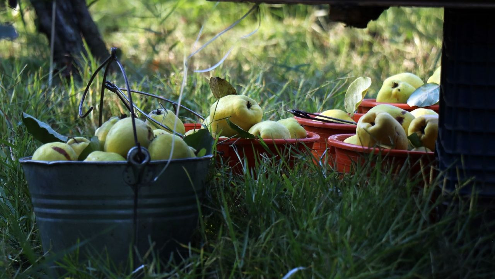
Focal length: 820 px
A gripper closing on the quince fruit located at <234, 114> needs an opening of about 8 cm.
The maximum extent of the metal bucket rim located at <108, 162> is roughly 29 cm.
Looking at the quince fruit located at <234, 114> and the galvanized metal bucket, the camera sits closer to the galvanized metal bucket.
